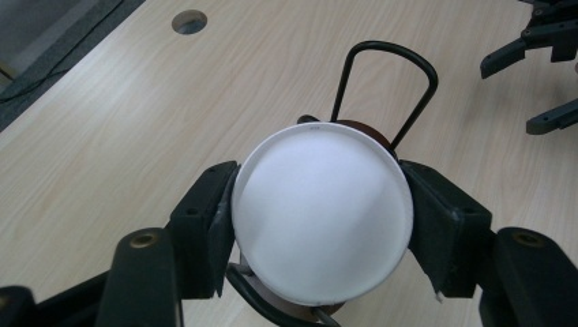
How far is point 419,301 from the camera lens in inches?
10.11

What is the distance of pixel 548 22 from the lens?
0.271 metres

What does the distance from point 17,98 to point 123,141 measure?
1227 millimetres

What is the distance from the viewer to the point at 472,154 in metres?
0.315

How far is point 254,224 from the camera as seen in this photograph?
8.4cm

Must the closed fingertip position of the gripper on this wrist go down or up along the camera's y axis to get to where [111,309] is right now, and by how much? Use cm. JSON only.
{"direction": "down", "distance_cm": 1.7}

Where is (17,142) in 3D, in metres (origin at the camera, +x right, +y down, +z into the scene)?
(-0.305, -0.024, 0.329)

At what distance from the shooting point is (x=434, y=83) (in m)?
0.209

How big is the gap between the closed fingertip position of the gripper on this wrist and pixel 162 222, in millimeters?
226

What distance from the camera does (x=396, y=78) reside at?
1.181ft

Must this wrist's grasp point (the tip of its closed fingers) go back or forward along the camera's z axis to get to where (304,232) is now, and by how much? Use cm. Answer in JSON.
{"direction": "back", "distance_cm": 3.1}

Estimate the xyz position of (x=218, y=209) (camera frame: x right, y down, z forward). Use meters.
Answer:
(-0.019, 0.012, 0.079)

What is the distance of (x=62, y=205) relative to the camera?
29.8 cm

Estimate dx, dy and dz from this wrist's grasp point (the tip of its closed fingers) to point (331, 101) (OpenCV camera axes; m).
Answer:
(0.040, -0.081, 0.234)

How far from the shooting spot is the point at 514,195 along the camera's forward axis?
296 mm

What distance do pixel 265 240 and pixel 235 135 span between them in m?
0.258

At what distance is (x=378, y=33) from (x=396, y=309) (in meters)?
0.331

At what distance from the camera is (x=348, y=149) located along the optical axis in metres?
0.086

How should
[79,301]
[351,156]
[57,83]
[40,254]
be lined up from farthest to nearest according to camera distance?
[57,83] → [40,254] → [351,156] → [79,301]

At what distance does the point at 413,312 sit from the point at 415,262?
0.139ft

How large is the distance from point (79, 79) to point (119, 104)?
0.070 meters

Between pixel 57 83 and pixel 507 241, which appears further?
pixel 57 83

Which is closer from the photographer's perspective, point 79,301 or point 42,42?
point 79,301

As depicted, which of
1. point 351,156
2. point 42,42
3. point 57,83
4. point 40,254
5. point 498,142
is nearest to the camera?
point 351,156

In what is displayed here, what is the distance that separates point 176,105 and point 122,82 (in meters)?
0.082

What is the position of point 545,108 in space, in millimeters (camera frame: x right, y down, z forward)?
(296, -64, 339)
